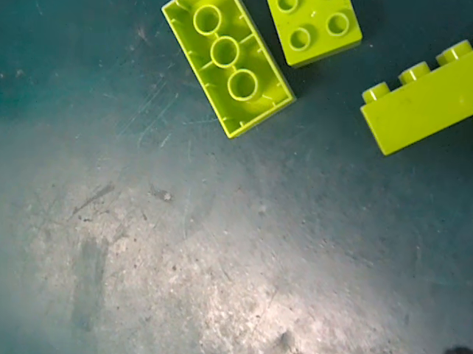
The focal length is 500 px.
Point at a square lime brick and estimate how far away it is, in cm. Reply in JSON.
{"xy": [312, 9], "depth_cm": 21.2}
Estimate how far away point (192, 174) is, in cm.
24.6
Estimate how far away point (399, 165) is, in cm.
21.6
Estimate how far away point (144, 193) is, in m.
0.253
